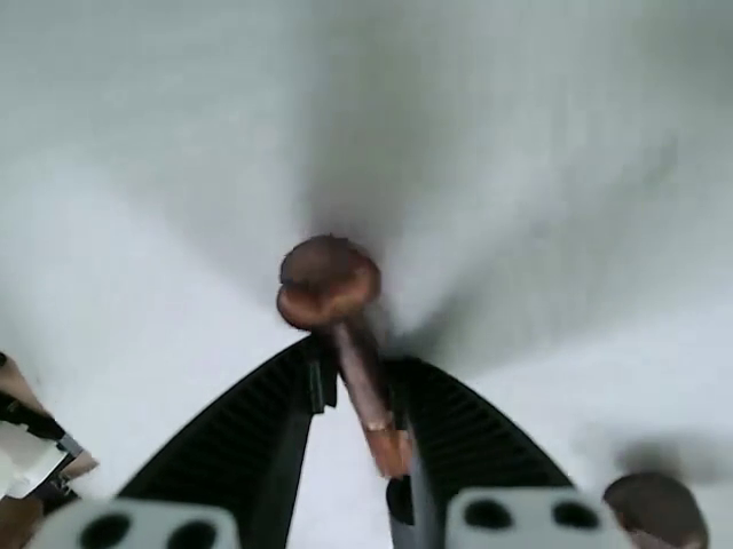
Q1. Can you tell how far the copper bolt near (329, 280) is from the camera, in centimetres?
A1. Approximately 11.5 cm.

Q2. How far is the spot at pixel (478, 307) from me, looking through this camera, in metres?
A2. Approximately 0.120 m.

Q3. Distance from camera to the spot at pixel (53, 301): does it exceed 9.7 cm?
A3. Yes.

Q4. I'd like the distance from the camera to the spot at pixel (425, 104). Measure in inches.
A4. Approximately 3.8 in.

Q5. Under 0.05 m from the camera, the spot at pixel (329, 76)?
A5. No.

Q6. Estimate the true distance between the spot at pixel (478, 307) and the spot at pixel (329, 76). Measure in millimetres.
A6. Approximately 60 mm.

